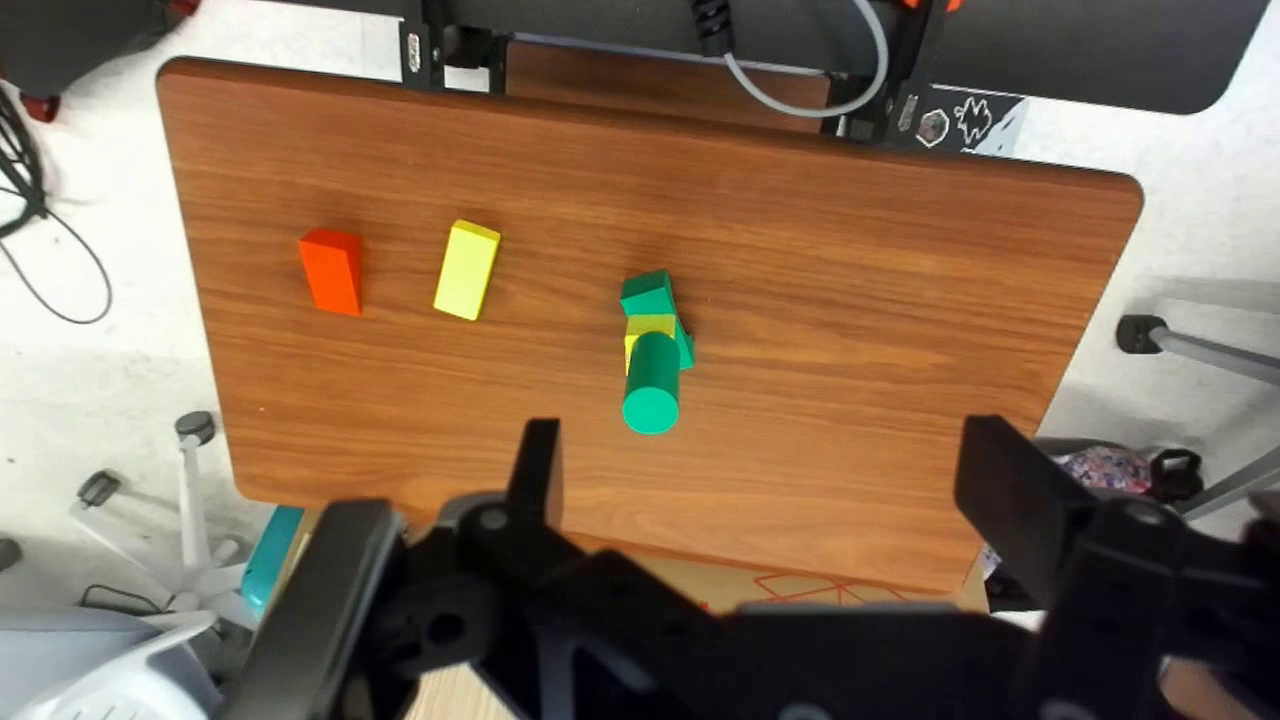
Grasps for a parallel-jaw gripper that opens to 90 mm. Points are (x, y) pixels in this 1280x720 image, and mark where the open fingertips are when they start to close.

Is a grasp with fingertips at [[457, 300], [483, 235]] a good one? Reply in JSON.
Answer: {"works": false, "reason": "too_narrow"}

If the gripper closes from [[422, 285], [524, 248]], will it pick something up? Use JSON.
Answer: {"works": true}

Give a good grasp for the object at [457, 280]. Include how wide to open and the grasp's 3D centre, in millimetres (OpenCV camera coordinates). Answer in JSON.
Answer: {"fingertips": [[431, 254], [507, 282]], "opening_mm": 52, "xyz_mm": [-111, -61, 478]}

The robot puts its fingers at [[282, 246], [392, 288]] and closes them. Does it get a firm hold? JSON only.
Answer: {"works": true}

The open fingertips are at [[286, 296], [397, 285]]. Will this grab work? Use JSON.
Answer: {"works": true}

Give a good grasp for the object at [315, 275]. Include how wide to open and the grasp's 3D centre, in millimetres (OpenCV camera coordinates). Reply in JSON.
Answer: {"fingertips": [[298, 265], [376, 279]], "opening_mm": 53, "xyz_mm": [-200, -59, 486]}

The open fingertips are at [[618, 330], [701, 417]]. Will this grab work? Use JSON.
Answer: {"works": true}

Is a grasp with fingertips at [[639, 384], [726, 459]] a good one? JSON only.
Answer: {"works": false, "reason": "finger_hits_object"}

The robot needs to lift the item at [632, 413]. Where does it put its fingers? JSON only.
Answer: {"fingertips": [[618, 401], [697, 365]]}

